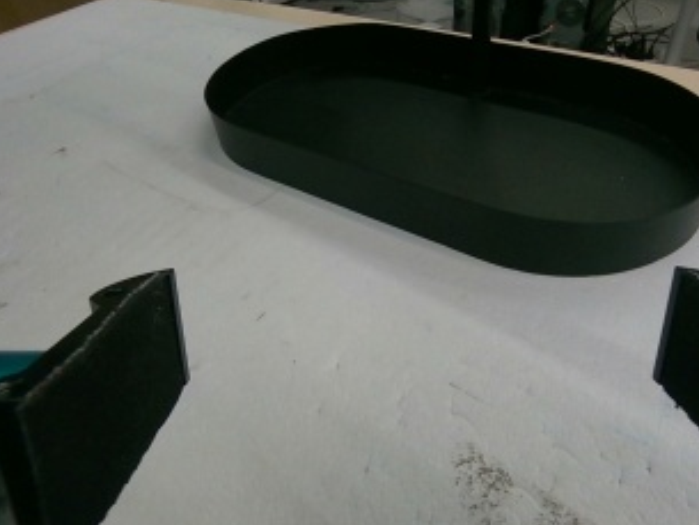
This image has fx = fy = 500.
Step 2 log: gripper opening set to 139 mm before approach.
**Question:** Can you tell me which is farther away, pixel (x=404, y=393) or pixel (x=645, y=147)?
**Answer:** pixel (x=645, y=147)

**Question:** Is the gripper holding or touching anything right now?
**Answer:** No, the jaws are open and empty.

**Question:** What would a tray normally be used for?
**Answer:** Holding or carrying small items.

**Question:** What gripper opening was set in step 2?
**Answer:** 139 mm

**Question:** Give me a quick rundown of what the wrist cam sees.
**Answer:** A black oval tray with a raised rim sits on a white, slightly scuffed surface, and it looks empty. Two dark gripper jaws are open at the left and right edges of the frame. There's some clutter, including what look like cables, in the background at the top right.

